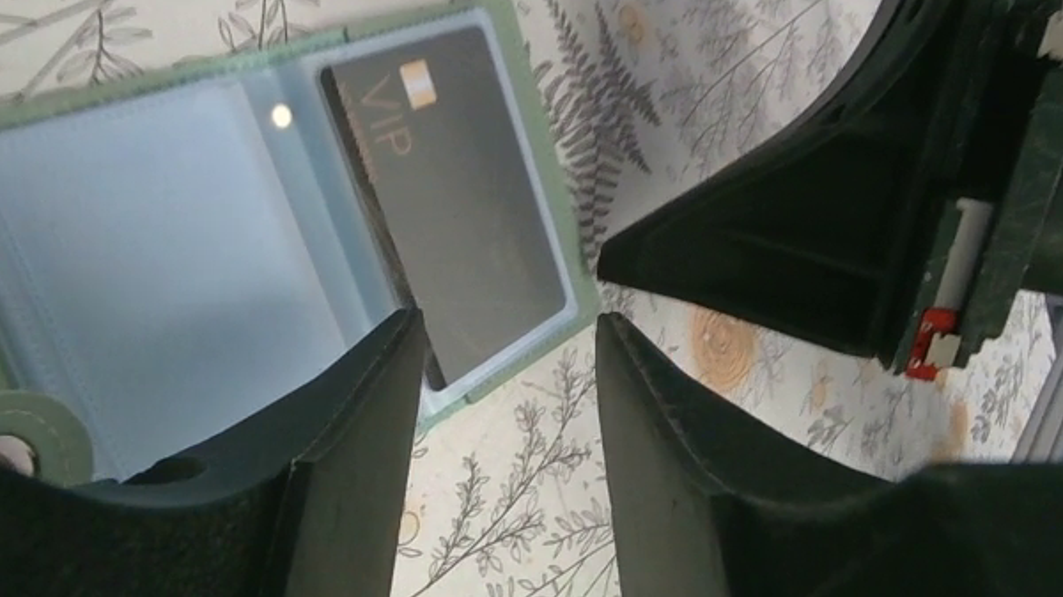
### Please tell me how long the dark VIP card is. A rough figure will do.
85 millimetres

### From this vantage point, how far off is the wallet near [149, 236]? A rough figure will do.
155 millimetres

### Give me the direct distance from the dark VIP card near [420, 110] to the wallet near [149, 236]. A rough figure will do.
71 millimetres

